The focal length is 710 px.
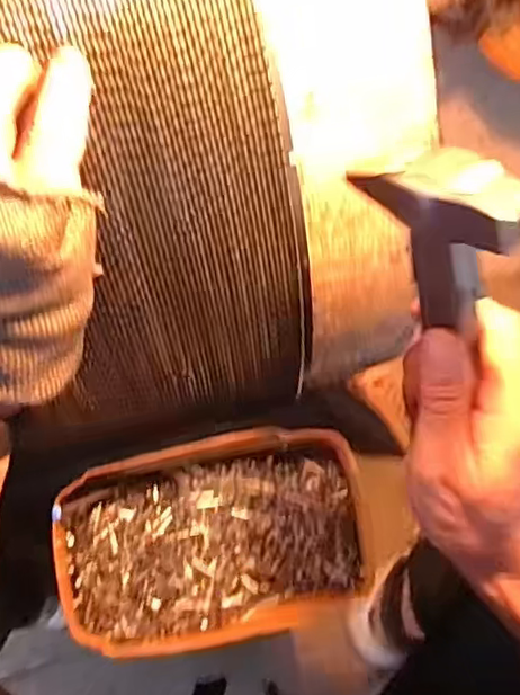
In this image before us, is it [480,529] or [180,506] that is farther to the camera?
[180,506]

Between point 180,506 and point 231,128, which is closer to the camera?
point 231,128

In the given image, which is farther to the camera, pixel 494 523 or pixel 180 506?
pixel 180 506

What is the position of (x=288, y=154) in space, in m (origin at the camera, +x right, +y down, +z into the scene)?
(0.014, -0.097, 0.351)

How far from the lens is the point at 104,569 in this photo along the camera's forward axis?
510 mm

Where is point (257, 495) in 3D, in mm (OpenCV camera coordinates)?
(-4, 104, 525)

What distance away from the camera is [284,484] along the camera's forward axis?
52.2 cm

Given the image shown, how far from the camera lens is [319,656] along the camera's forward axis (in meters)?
0.92

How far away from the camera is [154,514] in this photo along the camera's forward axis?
1.719 feet

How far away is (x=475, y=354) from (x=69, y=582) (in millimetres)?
327

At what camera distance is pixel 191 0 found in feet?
1.01

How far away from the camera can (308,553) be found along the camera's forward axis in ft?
1.70

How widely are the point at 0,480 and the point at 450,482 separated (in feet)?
0.69

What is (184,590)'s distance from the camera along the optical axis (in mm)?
504

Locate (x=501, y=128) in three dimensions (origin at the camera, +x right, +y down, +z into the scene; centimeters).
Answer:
(36.0, -33.1, 107.7)

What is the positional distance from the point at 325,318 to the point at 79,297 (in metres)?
0.18

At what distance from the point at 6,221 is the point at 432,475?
21.9 centimetres

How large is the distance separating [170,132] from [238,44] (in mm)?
51

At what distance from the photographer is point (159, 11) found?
0.31 m

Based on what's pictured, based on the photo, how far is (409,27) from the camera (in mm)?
334

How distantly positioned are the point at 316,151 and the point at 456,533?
194mm
